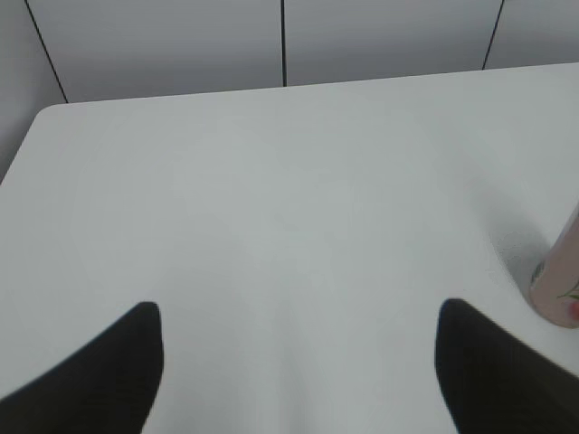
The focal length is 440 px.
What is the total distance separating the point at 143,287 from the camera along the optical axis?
45.3cm

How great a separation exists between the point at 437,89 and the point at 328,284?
1.438 ft

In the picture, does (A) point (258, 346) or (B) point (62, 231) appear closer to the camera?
(A) point (258, 346)

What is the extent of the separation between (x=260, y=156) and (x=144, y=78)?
0.325 metres

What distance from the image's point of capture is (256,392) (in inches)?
14.71

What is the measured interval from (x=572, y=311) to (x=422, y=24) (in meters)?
0.555

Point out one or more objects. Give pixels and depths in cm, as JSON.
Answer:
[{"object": "bottle", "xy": [563, 287], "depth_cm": 39.5}]

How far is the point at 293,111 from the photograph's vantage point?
0.691 m

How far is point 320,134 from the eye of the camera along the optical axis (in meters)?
0.647

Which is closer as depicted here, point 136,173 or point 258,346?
point 258,346

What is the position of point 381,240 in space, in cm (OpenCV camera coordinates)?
(10.2, 4.2, 49.5)

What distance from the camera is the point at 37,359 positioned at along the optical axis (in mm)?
399

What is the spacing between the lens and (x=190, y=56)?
2.542 ft

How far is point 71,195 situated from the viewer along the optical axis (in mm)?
557

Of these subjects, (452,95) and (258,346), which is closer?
(258,346)

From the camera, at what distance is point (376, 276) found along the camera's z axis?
1.507 ft

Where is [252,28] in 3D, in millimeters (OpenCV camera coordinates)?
(-62, -292, 752)

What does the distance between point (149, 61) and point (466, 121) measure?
530 mm
